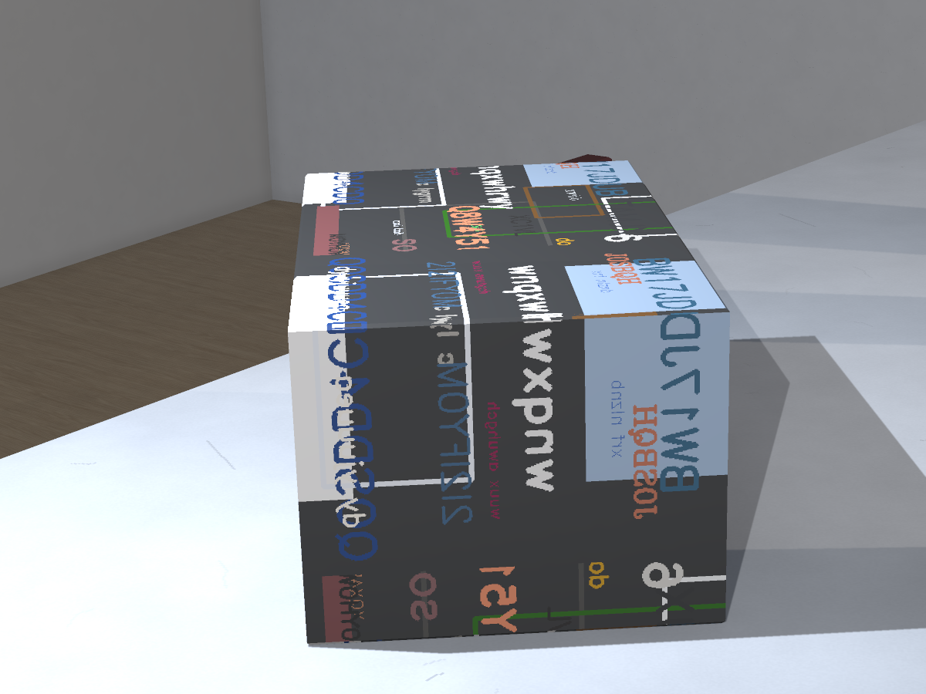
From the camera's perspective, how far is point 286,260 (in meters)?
4.181

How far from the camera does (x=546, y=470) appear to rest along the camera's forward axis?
1.327ft

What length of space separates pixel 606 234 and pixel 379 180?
0.089m

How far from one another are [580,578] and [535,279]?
0.068m

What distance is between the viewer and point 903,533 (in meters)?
0.463

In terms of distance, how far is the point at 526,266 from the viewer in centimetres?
43.2

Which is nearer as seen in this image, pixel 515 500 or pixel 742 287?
pixel 515 500

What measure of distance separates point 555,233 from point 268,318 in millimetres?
3319

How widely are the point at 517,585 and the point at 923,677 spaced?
0.089 m

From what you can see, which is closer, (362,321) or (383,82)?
(362,321)

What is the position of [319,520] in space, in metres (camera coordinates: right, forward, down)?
(-0.031, 0.405, 0.038)

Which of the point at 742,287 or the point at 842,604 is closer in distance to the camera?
the point at 842,604

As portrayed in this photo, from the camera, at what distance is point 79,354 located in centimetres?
356.8

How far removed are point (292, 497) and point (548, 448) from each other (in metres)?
0.115

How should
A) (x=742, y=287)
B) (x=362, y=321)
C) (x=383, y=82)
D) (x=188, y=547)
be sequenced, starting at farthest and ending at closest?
(x=383, y=82)
(x=742, y=287)
(x=188, y=547)
(x=362, y=321)

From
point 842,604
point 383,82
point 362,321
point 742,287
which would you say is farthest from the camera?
point 383,82

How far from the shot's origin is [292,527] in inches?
18.83

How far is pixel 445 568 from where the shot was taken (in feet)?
1.345

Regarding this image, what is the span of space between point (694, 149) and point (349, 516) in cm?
369.0

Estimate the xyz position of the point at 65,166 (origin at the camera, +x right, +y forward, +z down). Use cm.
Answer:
(-88.2, 414.1, -40.0)

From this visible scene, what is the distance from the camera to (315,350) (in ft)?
1.290

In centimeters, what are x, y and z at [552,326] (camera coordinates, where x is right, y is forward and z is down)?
(1.9, 39.4, -0.4)

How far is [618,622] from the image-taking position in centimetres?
41.6
